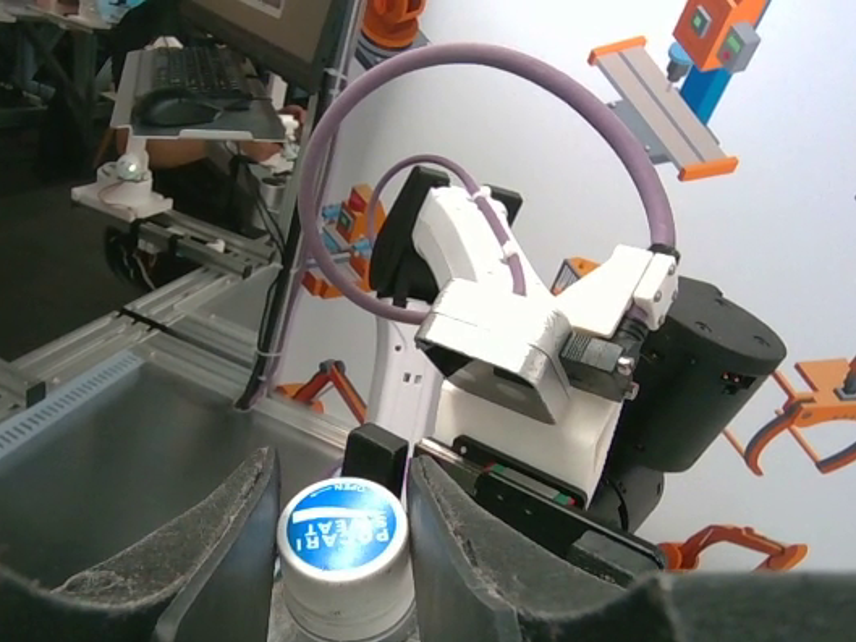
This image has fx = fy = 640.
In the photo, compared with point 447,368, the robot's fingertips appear lower.
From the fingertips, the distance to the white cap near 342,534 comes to 2.0 centimeters.
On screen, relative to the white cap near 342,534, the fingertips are higher.
